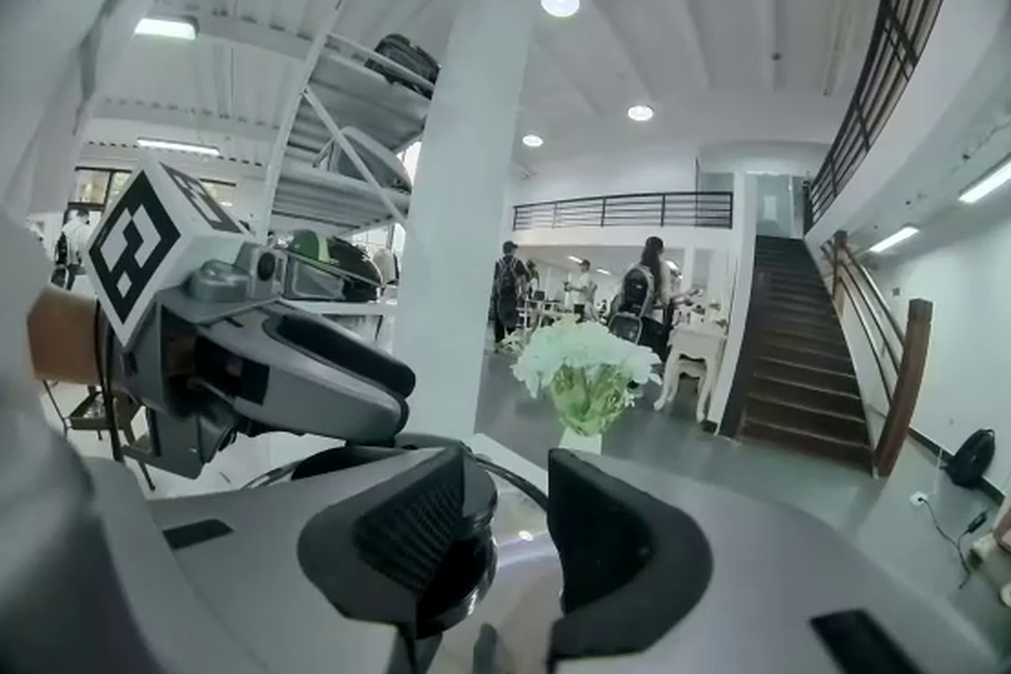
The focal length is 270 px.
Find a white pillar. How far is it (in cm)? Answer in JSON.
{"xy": [469, 142], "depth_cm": 82.2}
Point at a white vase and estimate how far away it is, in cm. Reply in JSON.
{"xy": [585, 443], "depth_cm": 33.3}
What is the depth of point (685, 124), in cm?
506.3
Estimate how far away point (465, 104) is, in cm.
79.7
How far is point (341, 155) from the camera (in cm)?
82.8
